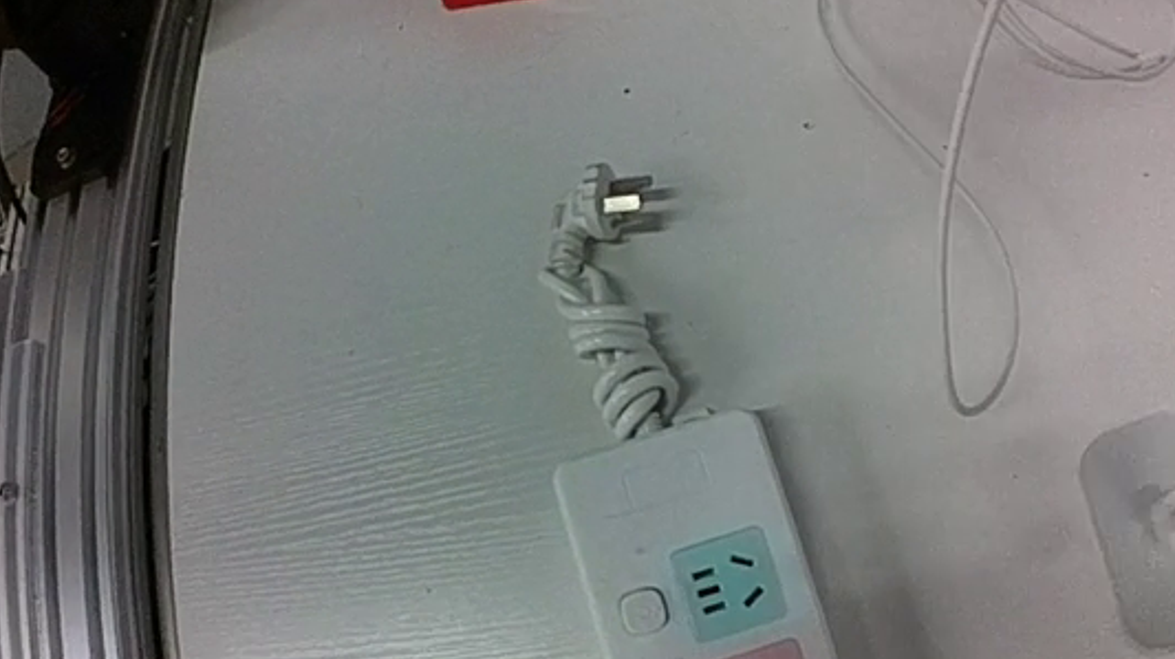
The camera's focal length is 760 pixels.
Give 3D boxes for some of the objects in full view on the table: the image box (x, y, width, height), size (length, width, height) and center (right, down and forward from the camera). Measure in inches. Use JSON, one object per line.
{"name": "white cable", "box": [540, 165, 139, 276], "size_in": [4.4, 1.9, 1.1], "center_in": [0.3, -0.4, 12.2]}

